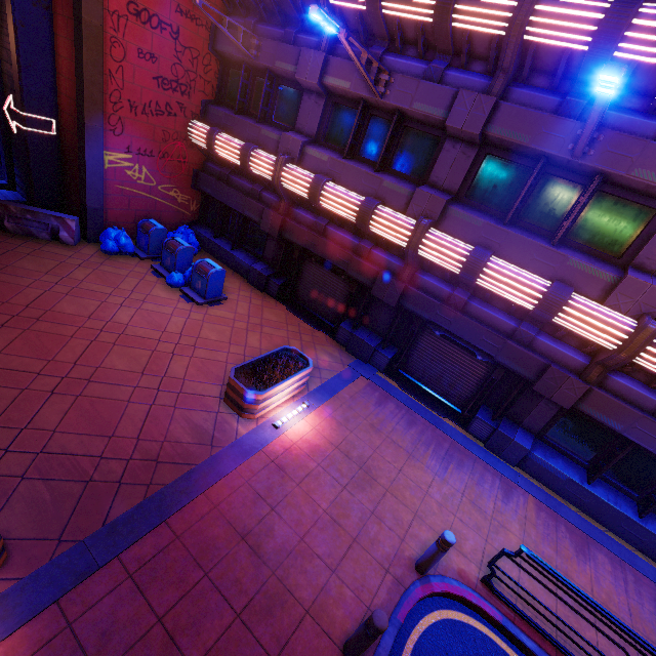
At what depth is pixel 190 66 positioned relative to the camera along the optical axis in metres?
11.3

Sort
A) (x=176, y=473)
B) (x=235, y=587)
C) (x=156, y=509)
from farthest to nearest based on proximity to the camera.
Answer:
(x=176, y=473) → (x=156, y=509) → (x=235, y=587)

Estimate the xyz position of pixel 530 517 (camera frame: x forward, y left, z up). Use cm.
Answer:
(770, -475, -444)

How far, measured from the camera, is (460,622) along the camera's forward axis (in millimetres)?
5504

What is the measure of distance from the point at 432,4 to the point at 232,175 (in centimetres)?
831

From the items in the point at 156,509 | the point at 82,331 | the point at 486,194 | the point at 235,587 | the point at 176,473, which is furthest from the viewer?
the point at 486,194

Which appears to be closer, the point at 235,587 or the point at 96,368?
the point at 235,587

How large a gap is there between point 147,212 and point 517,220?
12783 millimetres

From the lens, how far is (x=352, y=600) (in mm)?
5086

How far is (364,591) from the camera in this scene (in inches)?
206

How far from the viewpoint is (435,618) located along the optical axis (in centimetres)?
543

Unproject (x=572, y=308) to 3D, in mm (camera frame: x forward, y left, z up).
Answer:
(7070, -5270, 431)

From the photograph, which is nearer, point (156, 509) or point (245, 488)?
point (156, 509)

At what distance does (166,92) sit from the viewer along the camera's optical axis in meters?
11.2

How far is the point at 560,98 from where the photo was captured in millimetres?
7012

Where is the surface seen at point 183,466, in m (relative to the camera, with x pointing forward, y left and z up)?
(5.97, 2.62, -2.53)

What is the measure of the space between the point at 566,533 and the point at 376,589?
17.5ft

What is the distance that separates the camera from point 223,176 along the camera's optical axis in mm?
12906

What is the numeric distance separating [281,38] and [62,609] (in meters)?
14.1

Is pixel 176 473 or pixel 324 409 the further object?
pixel 324 409

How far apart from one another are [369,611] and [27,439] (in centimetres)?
621

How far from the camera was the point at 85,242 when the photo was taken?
11.6 metres

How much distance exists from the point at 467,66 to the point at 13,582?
41.1ft
